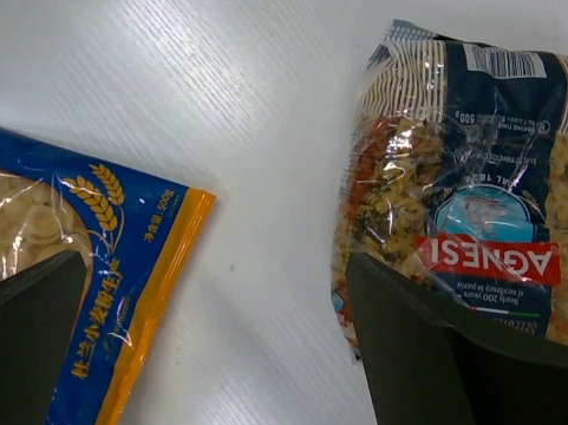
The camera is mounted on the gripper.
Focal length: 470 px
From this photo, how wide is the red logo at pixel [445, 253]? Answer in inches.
0.7 in
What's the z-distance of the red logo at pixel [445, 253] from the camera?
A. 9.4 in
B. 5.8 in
A.
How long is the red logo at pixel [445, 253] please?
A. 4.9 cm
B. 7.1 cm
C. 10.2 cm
B.
